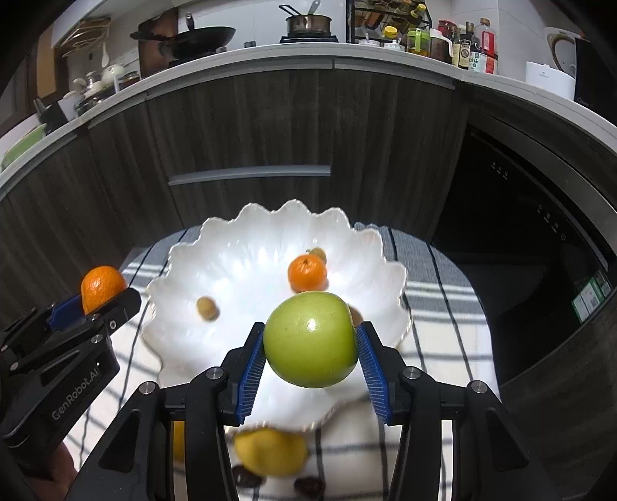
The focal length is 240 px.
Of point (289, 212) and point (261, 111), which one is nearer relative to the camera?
point (289, 212)

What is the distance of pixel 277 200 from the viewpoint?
0.78m

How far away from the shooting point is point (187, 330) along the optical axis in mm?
242

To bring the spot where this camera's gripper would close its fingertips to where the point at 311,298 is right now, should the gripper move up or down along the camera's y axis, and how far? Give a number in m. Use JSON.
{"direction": "up", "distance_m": 0.022}

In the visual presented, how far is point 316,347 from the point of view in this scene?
0.304ft

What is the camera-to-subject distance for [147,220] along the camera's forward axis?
0.84m

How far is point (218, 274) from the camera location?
0.30m

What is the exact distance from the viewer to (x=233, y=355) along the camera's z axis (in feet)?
0.28

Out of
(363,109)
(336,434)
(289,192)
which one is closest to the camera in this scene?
(336,434)

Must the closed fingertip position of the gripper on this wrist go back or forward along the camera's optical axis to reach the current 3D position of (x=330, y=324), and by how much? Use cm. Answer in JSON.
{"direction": "back", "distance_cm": 3.2}

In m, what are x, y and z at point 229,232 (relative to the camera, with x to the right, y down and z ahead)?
(-0.115, -0.046, 0.313)

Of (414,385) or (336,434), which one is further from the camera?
(336,434)

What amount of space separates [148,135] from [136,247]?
24.52 inches

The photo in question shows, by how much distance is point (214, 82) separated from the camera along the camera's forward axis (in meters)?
0.48

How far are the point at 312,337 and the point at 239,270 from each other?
24.3 centimetres

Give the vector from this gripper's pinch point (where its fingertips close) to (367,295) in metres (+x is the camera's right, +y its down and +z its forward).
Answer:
(0.062, -0.002, 0.138)

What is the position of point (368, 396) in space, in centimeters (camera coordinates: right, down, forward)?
(5.7, 13.4, 21.1)

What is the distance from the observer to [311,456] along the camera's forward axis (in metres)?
0.17

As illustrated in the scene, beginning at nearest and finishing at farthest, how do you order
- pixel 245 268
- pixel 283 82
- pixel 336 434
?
pixel 336 434 → pixel 245 268 → pixel 283 82

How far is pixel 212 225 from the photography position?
0.30 metres

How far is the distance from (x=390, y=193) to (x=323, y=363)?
2.462ft

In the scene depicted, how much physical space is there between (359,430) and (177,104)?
85.4cm

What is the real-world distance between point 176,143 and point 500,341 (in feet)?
3.57

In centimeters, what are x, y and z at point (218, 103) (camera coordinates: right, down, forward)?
(-27.1, -46.7, 52.9)

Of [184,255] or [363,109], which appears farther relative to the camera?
[363,109]

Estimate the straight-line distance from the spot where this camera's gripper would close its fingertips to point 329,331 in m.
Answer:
0.04

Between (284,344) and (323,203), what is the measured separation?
0.73 meters
